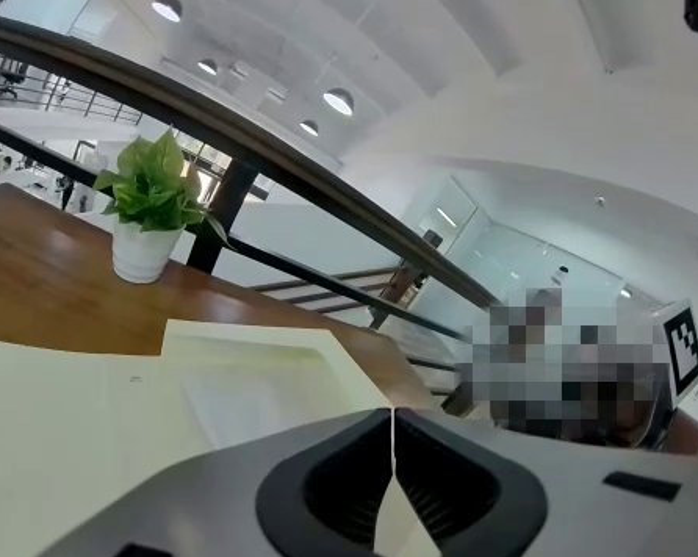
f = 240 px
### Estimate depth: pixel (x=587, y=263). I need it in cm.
Depth: 238.4 cm.

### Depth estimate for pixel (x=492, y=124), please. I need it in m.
Maybe 2.103 m.

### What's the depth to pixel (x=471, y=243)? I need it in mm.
Estimated at 3892 mm.

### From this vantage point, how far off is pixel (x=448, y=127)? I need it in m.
Pixel (x=448, y=127) sits about 2.659 m away.

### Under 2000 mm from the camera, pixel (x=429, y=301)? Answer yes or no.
no

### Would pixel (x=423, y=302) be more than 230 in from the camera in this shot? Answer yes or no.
no

